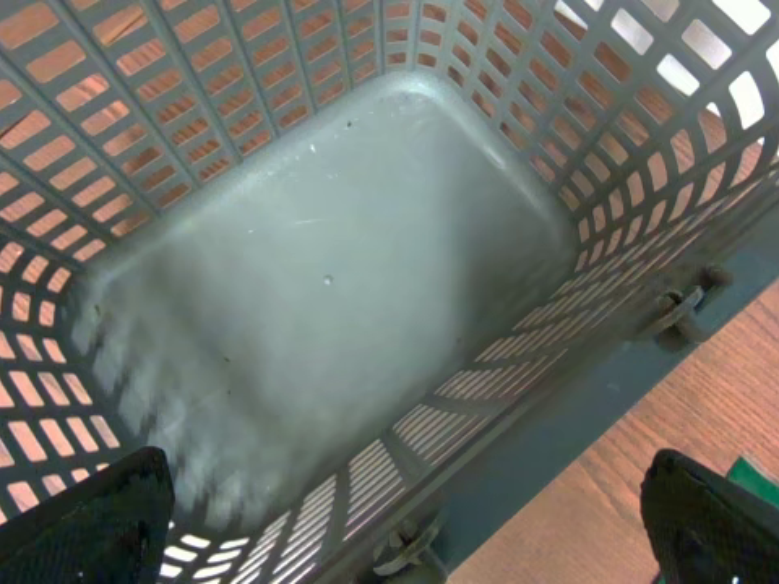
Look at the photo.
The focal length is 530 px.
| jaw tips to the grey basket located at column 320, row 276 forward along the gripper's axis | 29.5 centimetres. |
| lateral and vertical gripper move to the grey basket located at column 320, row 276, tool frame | Left: 6.2 centimetres / down: 9.3 centimetres. |
